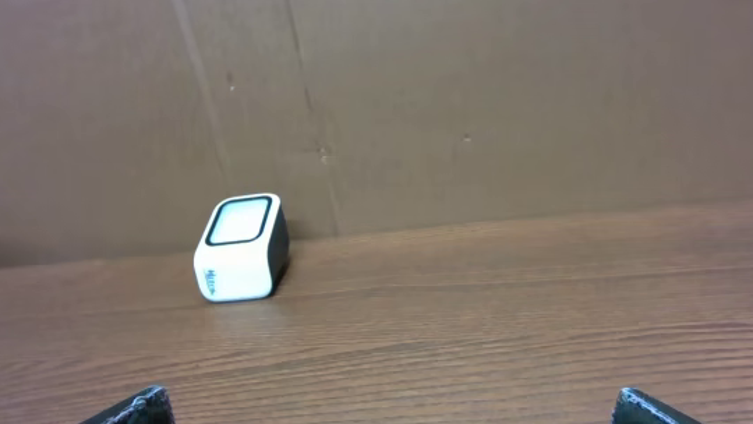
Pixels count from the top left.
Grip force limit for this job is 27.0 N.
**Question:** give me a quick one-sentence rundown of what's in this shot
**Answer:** A small white and black box-shaped device sits on a wood-grain surface in front of a plain brownish backdrop, with gripper tips at the bottom corners.

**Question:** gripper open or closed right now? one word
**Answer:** Open

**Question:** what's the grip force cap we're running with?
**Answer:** The grip force limit is 27.0 N.

**Question:** How wide does the hand have to open to take the object at (x=243, y=247)?
**Answer:** about 11.0 cm

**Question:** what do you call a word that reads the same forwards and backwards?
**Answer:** A palindrome

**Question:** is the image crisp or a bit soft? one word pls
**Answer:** Soft

